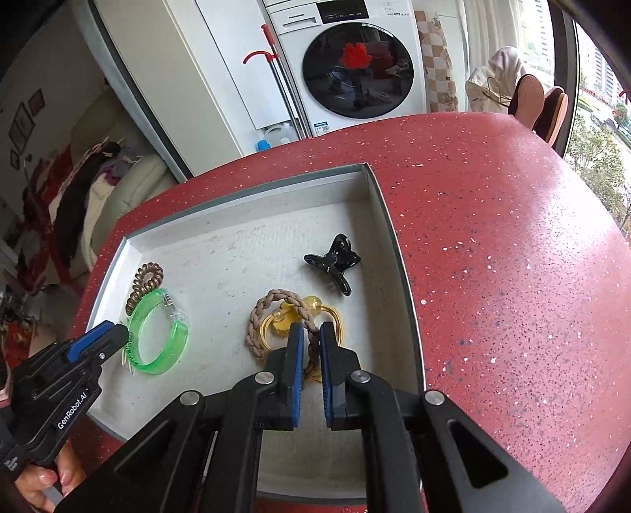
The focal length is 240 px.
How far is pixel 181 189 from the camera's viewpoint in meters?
0.334

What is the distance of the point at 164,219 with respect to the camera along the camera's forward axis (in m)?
0.221

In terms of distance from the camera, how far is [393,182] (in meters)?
0.205

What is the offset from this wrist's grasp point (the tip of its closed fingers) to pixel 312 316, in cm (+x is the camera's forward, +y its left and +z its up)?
(1.0, -0.1, 1.0)

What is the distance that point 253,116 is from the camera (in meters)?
1.009

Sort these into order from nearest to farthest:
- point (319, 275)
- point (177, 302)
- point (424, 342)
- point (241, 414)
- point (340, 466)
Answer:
1. point (241, 414)
2. point (340, 466)
3. point (424, 342)
4. point (319, 275)
5. point (177, 302)

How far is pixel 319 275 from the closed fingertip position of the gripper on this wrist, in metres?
0.051

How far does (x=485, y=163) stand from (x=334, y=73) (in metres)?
0.949

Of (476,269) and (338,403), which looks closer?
(338,403)

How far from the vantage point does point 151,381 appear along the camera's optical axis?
0.505ft

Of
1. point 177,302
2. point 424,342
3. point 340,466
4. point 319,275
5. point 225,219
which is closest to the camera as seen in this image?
point 340,466

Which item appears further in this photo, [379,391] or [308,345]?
[308,345]

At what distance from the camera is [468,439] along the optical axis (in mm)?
44

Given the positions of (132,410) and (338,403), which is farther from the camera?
(132,410)

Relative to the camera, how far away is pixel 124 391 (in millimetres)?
154

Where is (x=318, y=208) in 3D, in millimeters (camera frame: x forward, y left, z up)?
(205, -9, 52)

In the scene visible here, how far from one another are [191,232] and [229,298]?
104mm

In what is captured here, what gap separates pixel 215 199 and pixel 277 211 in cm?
5.8

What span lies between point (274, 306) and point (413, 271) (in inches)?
3.80

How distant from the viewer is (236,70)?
79.1 cm

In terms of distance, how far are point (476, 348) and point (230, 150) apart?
3.268 feet

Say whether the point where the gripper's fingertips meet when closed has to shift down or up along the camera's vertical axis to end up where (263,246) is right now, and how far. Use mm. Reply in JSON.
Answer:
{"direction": "up", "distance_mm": 56}

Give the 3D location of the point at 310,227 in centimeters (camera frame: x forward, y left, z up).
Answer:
(19.6, -0.2, 3.4)

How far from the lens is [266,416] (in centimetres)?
6.1

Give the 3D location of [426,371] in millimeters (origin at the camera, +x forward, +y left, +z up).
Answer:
(116, -66, -57)

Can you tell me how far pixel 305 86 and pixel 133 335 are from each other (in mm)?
1103

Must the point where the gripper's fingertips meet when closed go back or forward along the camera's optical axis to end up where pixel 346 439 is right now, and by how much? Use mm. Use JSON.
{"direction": "back", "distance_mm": 23}
